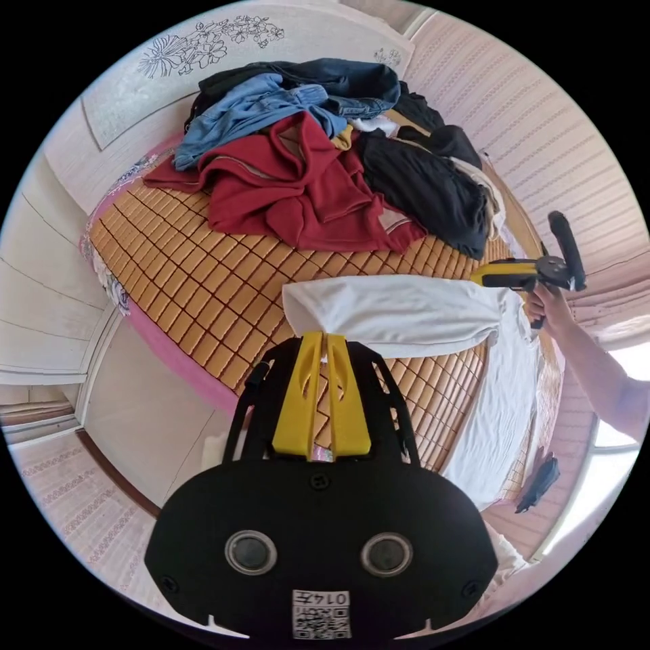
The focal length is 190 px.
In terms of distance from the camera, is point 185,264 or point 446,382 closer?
point 185,264

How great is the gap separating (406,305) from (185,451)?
0.999 meters

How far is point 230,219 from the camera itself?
0.230 meters

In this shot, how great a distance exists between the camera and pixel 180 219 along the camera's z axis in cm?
22.0

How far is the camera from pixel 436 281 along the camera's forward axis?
32.8cm

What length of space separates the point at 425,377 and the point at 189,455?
964mm

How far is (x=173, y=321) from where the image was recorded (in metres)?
0.209

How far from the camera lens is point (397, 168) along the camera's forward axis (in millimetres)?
285

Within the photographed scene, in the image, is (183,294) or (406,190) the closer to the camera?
(183,294)

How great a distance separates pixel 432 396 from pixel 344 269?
26.7cm

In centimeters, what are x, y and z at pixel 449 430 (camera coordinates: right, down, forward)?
(24.5, 20.1, 30.6)

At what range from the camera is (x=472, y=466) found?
31.2cm

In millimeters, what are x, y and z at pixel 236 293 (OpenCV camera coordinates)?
(-124, -50, 238)

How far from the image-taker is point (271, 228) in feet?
0.827

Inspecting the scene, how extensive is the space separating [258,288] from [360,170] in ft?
1.023

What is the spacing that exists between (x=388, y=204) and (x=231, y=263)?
316mm

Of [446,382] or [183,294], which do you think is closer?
[183,294]

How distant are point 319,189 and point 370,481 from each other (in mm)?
361

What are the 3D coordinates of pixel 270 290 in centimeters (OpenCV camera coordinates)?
(-8.0, -5.5, 25.1)

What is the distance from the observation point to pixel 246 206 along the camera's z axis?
0.227 metres

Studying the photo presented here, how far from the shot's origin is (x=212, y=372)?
8.54 inches
